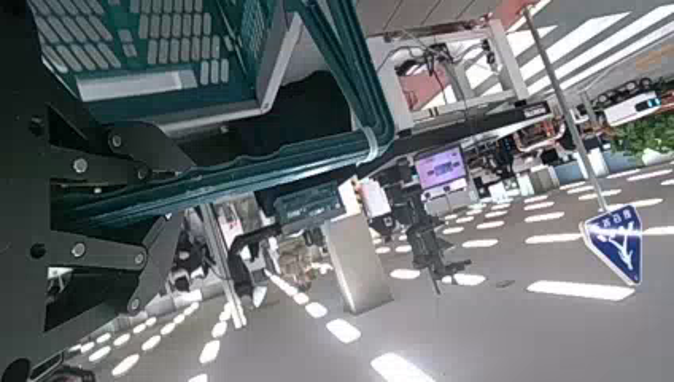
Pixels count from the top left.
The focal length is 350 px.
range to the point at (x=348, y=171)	103.2 in
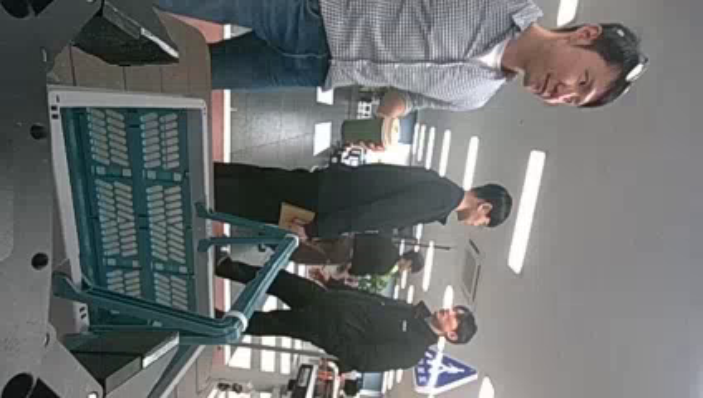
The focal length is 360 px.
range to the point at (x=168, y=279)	17.9 in
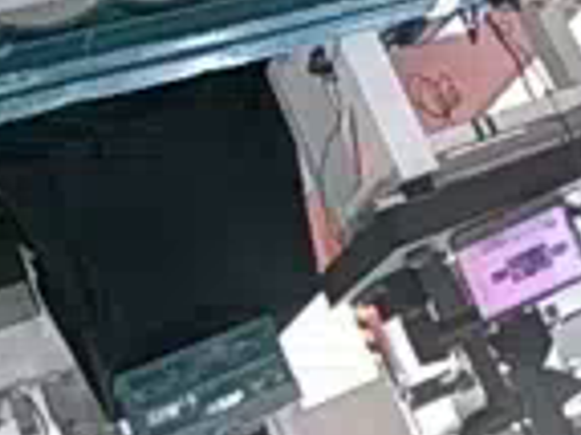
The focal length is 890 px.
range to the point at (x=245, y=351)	98.4 in
